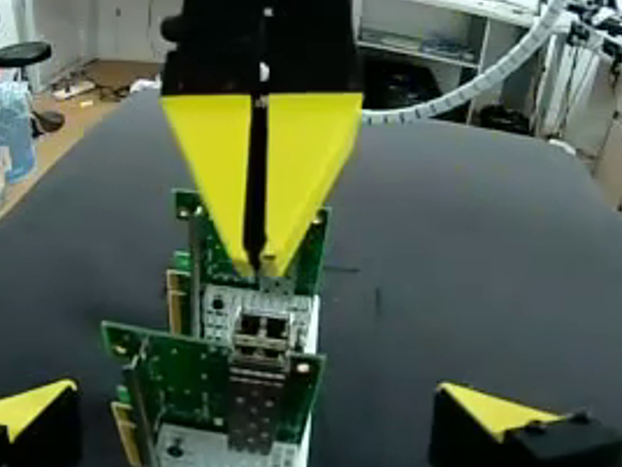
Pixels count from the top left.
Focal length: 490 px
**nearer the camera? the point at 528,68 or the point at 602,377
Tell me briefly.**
I'd say the point at 602,377.

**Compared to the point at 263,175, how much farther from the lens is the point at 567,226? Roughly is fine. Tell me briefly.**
By about 40 centimeters.

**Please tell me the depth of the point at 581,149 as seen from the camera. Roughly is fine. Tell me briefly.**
Maybe 221 centimeters.

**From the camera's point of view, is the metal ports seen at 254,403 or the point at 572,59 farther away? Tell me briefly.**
Probably the point at 572,59.

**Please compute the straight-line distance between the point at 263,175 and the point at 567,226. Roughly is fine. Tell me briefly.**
It's about 51 centimeters.

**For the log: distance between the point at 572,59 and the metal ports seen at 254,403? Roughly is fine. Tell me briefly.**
272 centimeters

